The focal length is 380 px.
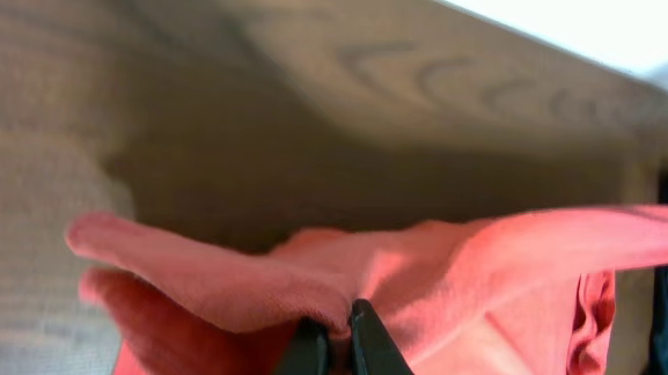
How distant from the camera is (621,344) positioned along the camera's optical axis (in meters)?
0.56

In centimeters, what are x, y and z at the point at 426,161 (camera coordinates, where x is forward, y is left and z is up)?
(40.8, -10.1, 2.8)

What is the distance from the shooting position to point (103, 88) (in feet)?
0.90

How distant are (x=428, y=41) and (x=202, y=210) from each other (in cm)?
30.6

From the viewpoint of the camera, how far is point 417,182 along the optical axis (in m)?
0.40

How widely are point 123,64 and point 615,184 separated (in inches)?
26.70

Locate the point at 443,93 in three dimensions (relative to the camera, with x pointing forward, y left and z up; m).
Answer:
(0.427, -0.126, 0.108)

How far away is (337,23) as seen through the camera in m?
0.37

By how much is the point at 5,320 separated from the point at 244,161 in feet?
0.62

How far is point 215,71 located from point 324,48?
4.26 inches

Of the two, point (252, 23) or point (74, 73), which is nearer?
point (74, 73)

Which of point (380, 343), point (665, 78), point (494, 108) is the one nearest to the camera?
point (380, 343)

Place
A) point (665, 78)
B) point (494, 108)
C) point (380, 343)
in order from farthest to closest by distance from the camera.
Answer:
1. point (665, 78)
2. point (494, 108)
3. point (380, 343)

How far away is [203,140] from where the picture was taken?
0.998ft

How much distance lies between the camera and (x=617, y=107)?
1.970 ft

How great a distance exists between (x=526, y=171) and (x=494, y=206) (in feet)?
0.25

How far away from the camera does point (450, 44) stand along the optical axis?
1.439ft

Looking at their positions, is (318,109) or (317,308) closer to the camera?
(317,308)

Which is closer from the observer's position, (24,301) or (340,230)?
(24,301)

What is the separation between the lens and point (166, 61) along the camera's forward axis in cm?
29.6

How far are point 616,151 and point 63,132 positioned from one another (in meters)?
0.72

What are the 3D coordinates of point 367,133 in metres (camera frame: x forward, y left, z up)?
(0.376, -0.034, 0.054)

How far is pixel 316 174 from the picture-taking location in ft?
1.14
